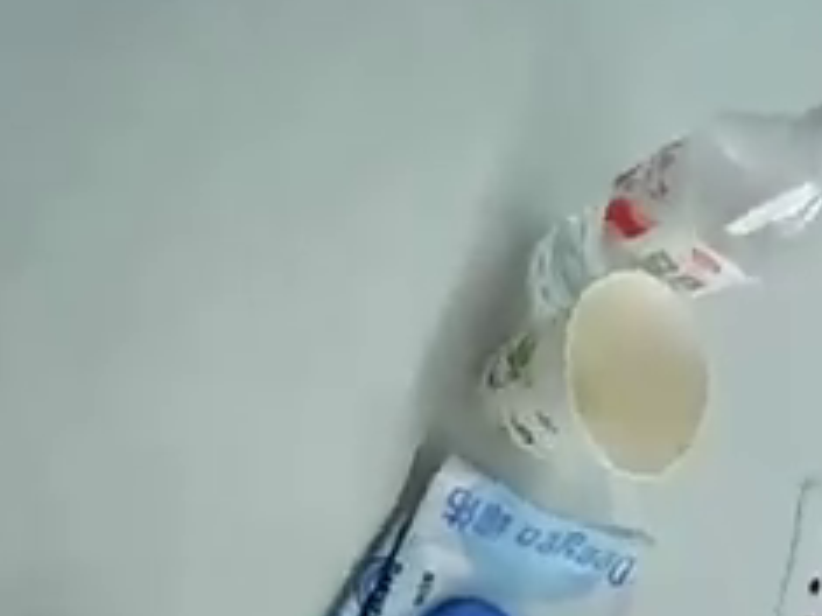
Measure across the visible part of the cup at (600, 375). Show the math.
Physical size: about 6.9 cm
Endpoints: (557, 312), (666, 470)
Apparent size = sqrt((666 - 557)^2 + (470 - 312)^2) = 192 px
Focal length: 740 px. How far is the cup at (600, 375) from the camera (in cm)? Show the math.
Depth = focal length * physical size / apparent size = 740 * 6.9 / 192 = 26.6 cm
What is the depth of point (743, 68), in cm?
46.1
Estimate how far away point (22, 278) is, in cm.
23.3
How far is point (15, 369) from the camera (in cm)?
22.6
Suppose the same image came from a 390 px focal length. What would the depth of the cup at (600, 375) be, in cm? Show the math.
Depth = focal length * physical size / apparent size = 390 * 6.9 / 192 = 14.0 cm
